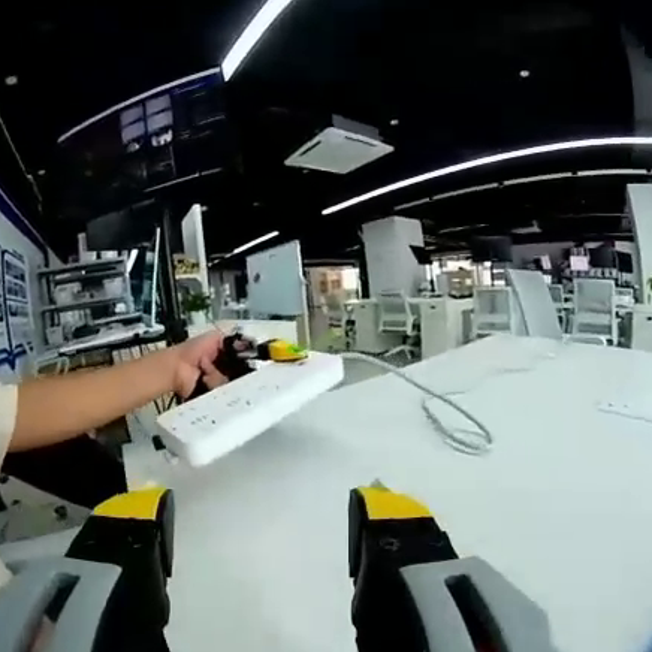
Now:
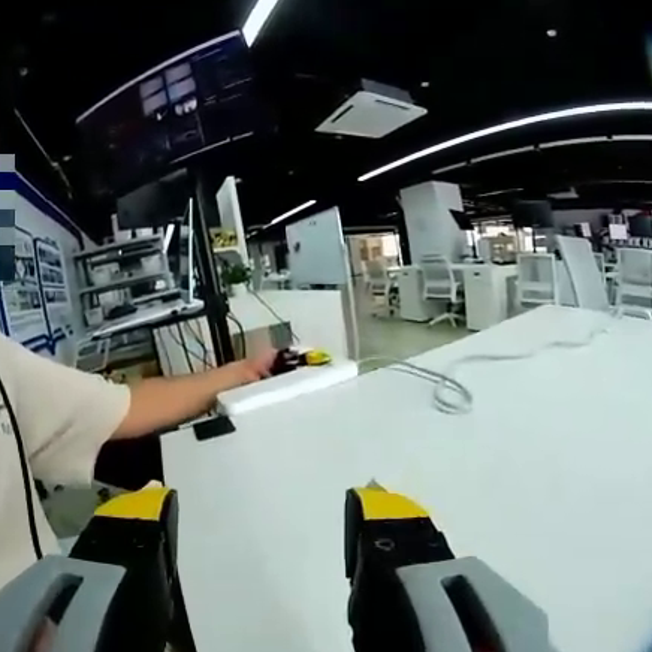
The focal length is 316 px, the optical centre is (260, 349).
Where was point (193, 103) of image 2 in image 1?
[169, 136]
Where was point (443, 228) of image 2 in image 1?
[402, 262]
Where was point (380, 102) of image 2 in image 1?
[348, 138]
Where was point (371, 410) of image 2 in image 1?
[312, 428]
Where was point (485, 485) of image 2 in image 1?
[410, 487]
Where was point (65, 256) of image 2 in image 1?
[29, 271]
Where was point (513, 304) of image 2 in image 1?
[469, 336]
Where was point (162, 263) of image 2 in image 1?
[124, 287]
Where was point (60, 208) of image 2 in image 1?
[30, 222]
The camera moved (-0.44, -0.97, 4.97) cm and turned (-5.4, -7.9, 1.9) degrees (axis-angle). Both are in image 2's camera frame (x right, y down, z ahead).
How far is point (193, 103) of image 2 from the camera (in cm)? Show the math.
Match in image 1: (169, 136)
Lens distortion: too large to triangulate
Depth by eye ≈ 60.7 cm
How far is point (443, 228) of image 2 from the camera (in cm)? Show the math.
Match in image 1: (402, 262)
Lens distortion: too large to triangulate
Depth by eye ≈ 492.3 cm
